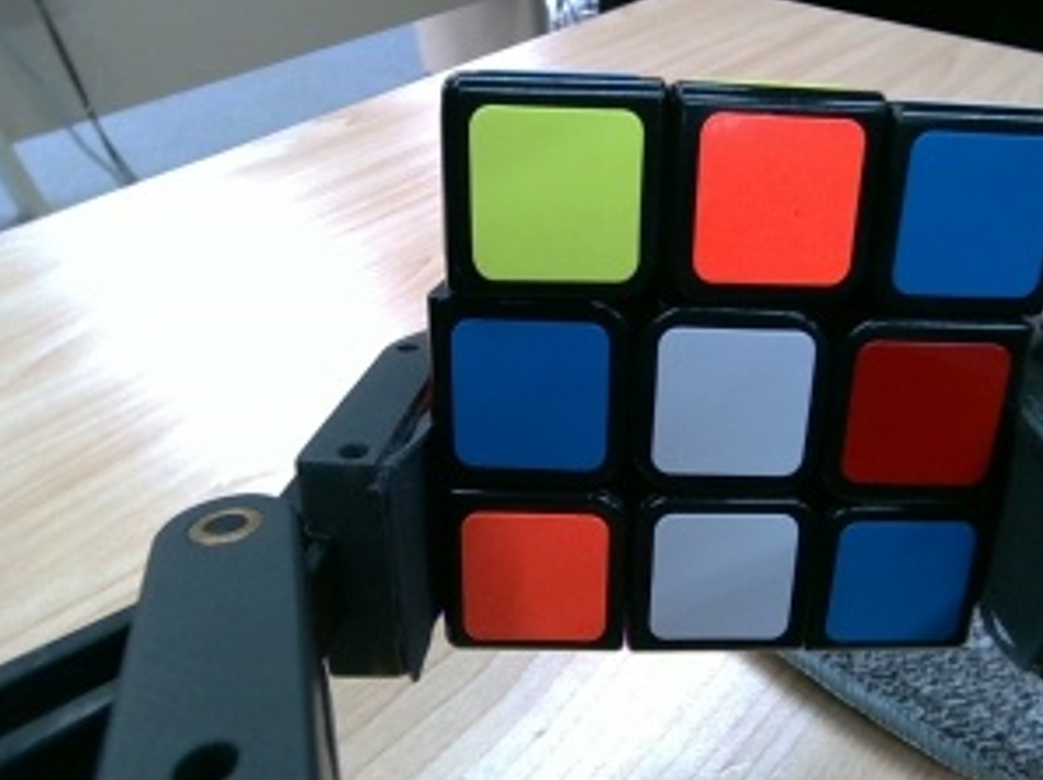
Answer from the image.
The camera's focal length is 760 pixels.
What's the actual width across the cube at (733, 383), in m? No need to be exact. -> Approx. 0.06 meters
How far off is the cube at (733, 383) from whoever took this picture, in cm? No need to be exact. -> Approx. 8 centimeters
